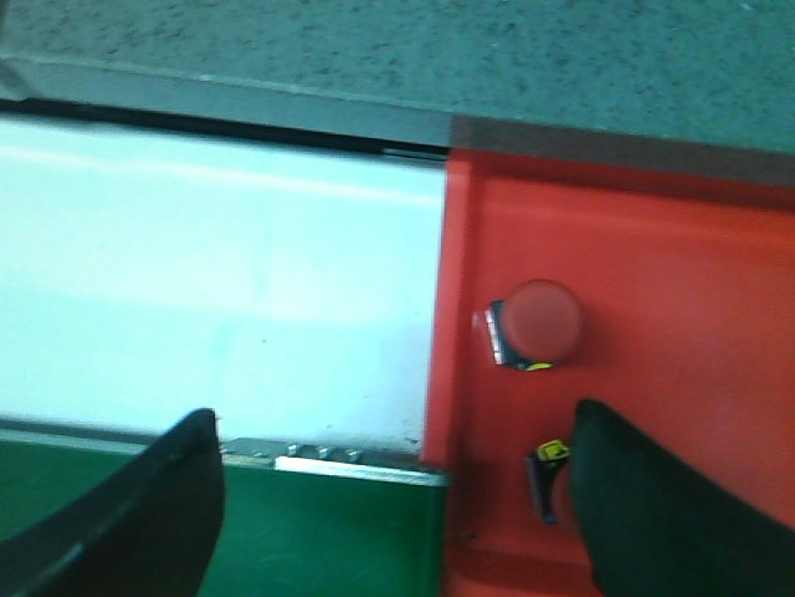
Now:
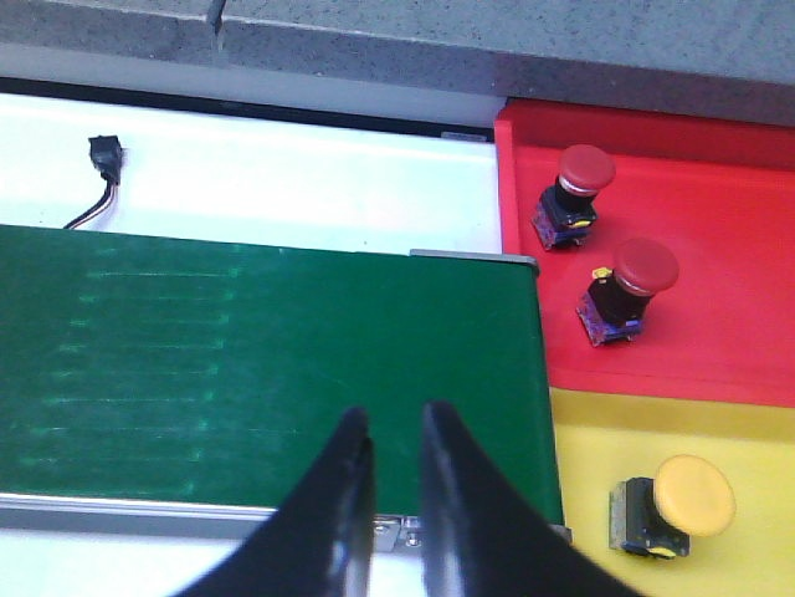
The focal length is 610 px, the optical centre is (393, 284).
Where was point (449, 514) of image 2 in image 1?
on the gripper
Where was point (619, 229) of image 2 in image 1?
[604, 325]
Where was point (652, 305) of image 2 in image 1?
hidden
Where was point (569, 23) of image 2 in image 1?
[560, 37]
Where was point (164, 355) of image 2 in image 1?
out of view
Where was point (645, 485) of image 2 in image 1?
out of view
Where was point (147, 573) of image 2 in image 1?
out of view
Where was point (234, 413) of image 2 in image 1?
out of view
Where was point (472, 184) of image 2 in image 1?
[412, 245]
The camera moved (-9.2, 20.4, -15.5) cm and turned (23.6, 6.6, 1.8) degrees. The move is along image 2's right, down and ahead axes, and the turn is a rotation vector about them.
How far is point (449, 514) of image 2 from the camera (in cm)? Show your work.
Match in image 1: it moves with the camera, so can't triangulate
Estimated depth ≈ 8.8 cm
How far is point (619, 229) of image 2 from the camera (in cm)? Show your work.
Match in image 1: (604, 325)
Lens distortion: small
Corrected for the turn = (604, 325) rotated by (-23.6, -6.6, -1.8) degrees = (553, 588)
Shift in y = 588 − 229 = 359 px
Pixels from centre = 588 − 284 = 304 px
Depth = (focal length × move down − pixels from centre × move ahead) ÷ shift = (610 × 20.4 − 304 × (-15.5)) ÷ 359 = (12444 − (-4712)) ÷ 359 = 17156 ÷ 359 = 47.8 cm
